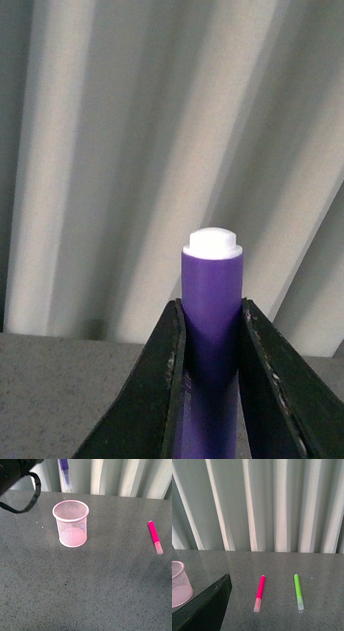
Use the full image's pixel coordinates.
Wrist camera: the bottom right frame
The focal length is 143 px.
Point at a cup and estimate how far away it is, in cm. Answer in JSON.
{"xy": [173, 584], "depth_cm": 36.4}
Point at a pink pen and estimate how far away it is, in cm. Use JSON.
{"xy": [259, 596], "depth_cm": 41.3}
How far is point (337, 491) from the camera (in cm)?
50.9
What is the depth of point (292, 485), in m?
0.522
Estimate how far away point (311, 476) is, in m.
0.491
